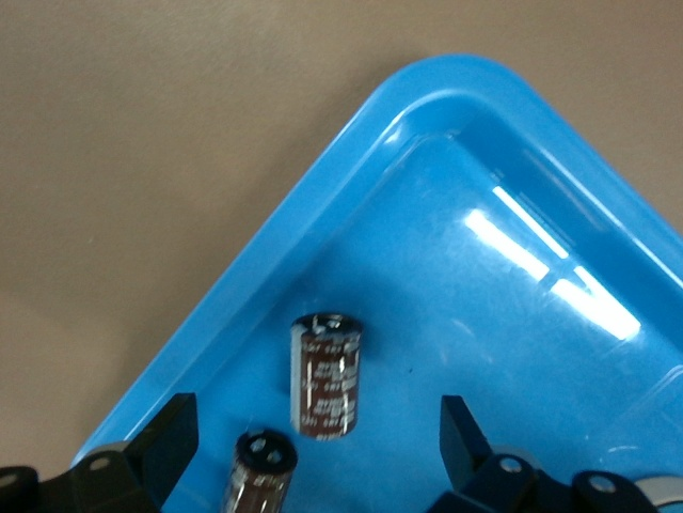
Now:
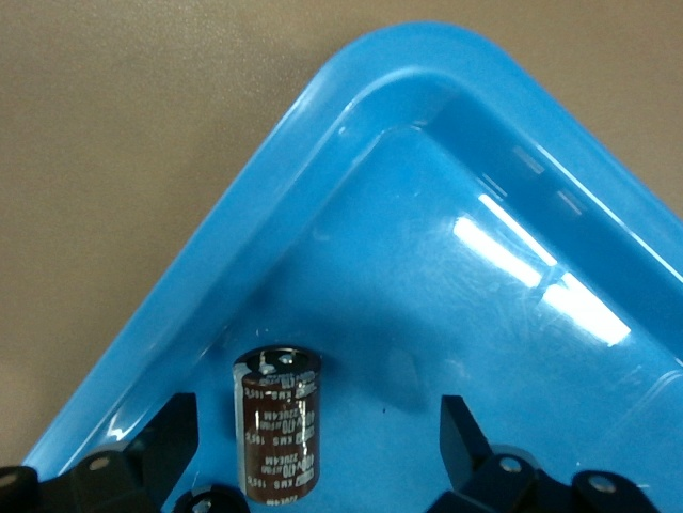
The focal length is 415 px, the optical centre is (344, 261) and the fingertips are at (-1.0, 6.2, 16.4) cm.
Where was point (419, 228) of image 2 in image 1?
[446, 217]
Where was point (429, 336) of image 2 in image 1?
[451, 307]
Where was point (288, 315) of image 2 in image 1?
[335, 288]
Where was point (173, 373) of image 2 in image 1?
[242, 332]
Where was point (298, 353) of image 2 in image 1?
[343, 318]
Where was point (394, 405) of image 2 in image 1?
[419, 367]
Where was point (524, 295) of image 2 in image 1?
[532, 277]
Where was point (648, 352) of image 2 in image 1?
[658, 344]
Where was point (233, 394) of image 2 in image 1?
[290, 350]
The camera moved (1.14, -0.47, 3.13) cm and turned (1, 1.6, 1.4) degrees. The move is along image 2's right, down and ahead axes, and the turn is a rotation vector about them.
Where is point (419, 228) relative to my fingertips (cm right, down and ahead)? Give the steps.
Match in image 1: (446, 217)
Lens distortion: small
Without the rotation = (446, 217) rotated by (-1, -1.6, -1.4) degrees = (433, 222)
Parallax in x = 433 - 419 = 14 px
Pixels from centre = 433 - 344 = 89 px
Depth = (focal length * move right - pixels from centre * move ahead) / parallax = (415 * 1.14 - 89 * 3.13) / 14 = (473.1 - 278.57) / 14 = 194.53 / 14 = 13.9 cm
Right of the camera = (x - centre x) * depth / focal length = (419 - 344) * 13.9 / 415 = 2.5 cm
Down from the camera = (y - centre y) * depth / focal length = (228 - 261) * 13.9 / 415 = -1.1 cm
From the fingertips = (right, down, depth) - fingertips = (2.5, -1.1, 13.9) - (-1.0, 6.2, 16.4) = (3.5, -7.3, -2.5) cm
Between the fingers? no
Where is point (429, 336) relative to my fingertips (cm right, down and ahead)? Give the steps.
Match in image 1: (451, 307)
Lens distortion: small
Without the rotation = (451, 307) rotated by (-1, -1.6, -1.4) degrees = (440, 312)
Parallax in y = 312 - 336 = -24 px
Pixels from centre = 312 - 261 = 51 px
Depth = (focal length * move down - pixels from centre * move ahead) / parallax = (415 * (-0.47) - 51 * 3.13) / (-24) = (-195.05 - 159.63) / (-24) = -354.68 / (-24) = 14.8 cm
Right of the camera = (x - centre x) * depth / focal length = (429 - 344) * 14.8 / 415 = 3.0 cm
Down from the camera = (y - centre y) * depth / focal length = (336 - 261) * 14.8 / 415 = 2.7 cm
From the fingertips = (right, down, depth) - fingertips = (3.0, 2.7, 14.8) - (-1.0, 6.2, 16.4) = (4.0, -3.5, -1.6) cm
Between the fingers? no
